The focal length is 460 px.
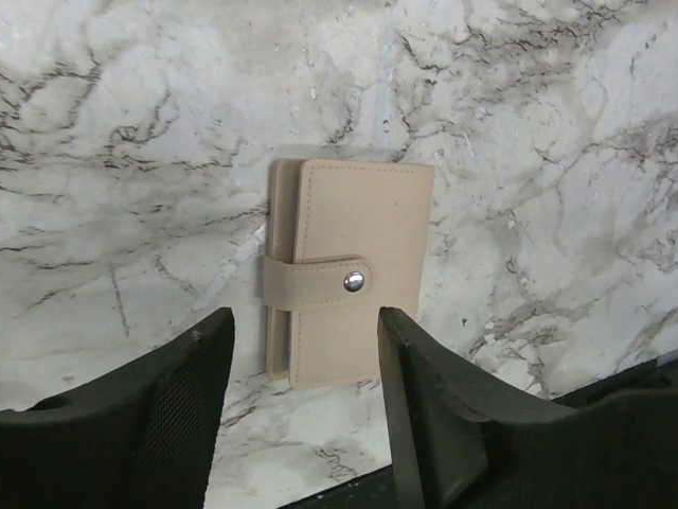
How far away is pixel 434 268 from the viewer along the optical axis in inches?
10.23

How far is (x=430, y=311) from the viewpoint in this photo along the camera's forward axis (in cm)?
26.8

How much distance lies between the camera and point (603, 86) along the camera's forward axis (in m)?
0.288

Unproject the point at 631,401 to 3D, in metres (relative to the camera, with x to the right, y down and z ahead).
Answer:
(0.022, 0.011, 0.035)

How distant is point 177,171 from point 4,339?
87 millimetres

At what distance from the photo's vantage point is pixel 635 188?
33.9 cm

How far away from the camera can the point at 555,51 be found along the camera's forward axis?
25.9 cm

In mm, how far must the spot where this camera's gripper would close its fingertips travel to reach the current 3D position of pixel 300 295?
49

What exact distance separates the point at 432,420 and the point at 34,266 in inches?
5.92

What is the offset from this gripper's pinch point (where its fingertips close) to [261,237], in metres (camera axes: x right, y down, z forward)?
(-0.024, -0.028, 0.053)

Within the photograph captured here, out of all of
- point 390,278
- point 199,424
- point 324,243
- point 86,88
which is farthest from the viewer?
point 390,278

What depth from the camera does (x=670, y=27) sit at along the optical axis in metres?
0.305

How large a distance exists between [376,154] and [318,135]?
33mm

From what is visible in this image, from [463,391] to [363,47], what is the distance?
166 millimetres

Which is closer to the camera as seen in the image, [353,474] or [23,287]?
[23,287]

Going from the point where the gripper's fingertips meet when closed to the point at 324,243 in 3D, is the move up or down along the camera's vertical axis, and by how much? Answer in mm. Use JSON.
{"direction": "up", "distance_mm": 25}

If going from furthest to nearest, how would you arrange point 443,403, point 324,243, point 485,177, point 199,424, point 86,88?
point 485,177, point 324,243, point 86,88, point 199,424, point 443,403

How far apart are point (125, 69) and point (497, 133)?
0.616 ft

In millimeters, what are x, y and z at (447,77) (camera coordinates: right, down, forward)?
(53, -87, 227)

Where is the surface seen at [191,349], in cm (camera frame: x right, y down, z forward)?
(-3.3, 2.1, 10.2)

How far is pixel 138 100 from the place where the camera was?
162 mm

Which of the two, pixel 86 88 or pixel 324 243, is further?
pixel 324 243

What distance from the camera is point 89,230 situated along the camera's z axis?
16.6 cm

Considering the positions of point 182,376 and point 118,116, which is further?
point 118,116

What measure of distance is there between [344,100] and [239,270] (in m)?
0.088

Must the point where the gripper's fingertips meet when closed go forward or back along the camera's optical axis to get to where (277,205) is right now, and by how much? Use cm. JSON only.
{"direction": "forward", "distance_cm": 4.7}

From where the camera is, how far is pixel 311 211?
192mm
